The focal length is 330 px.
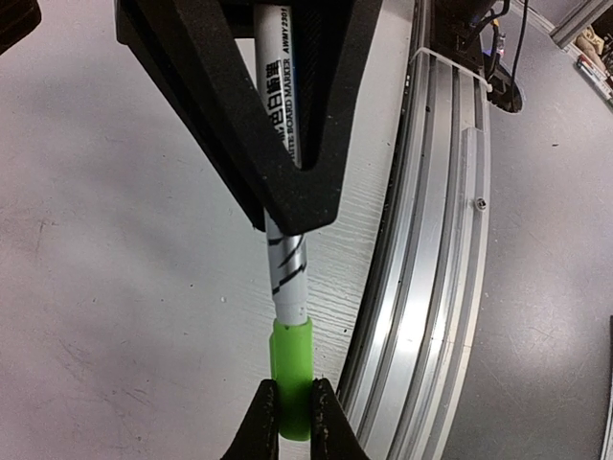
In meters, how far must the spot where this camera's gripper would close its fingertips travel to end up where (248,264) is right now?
0.134

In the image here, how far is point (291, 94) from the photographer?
0.076 metres

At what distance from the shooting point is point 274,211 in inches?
2.90

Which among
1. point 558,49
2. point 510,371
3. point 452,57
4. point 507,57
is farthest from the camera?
point 558,49

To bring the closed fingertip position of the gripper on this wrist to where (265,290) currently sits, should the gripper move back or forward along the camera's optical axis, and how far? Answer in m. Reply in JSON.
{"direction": "forward", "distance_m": 0.125}

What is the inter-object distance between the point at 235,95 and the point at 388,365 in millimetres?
207

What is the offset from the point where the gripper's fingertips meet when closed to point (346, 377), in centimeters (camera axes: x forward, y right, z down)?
(11.7, 3.3, 5.5)

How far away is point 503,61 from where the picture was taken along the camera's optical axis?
0.336 meters

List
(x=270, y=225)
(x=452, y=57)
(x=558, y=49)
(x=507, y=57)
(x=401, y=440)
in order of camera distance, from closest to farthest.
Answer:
(x=270, y=225)
(x=401, y=440)
(x=452, y=57)
(x=507, y=57)
(x=558, y=49)

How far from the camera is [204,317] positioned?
0.674 ft

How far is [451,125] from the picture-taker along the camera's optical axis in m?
0.280

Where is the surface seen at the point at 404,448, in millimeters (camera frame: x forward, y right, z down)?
(191, 78, 163)

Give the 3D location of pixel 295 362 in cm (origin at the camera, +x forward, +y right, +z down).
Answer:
(8.4, -0.1, 3.8)

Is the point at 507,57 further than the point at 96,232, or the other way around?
the point at 507,57

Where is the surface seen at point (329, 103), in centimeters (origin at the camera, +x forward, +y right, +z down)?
(7.3, 0.7, -2.8)

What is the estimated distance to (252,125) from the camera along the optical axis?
0.066 metres

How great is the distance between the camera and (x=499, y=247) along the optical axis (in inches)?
9.83

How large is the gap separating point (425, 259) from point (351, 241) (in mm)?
60

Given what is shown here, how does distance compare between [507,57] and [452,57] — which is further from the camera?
[507,57]

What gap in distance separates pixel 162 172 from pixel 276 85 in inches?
7.08

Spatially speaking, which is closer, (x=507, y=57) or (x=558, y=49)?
(x=507, y=57)

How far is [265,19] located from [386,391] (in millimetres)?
225

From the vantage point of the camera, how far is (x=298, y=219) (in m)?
0.075

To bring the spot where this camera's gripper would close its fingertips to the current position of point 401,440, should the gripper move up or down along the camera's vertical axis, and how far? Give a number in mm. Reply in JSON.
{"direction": "down", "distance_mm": 105}

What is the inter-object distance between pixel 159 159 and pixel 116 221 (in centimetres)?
5.7

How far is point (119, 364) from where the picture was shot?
184 millimetres

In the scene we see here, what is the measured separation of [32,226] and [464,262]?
0.344 meters
